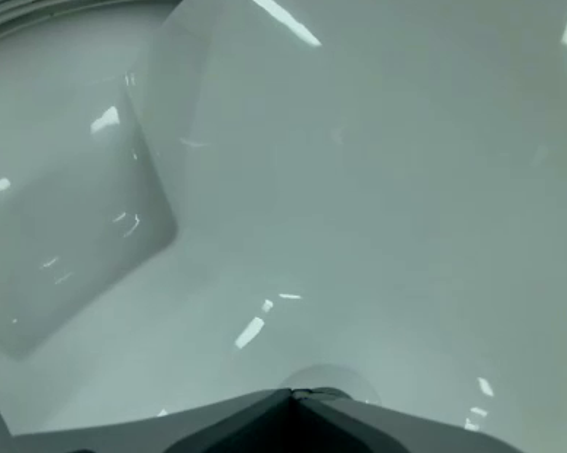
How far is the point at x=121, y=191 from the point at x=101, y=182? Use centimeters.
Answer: roughly 6.3 cm
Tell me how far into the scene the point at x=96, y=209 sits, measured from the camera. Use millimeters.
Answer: roughly 430 mm
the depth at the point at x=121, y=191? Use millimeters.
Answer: roughly 448 mm
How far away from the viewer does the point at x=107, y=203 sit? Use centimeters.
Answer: roughly 43.7 cm
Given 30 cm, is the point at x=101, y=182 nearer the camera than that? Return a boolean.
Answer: false
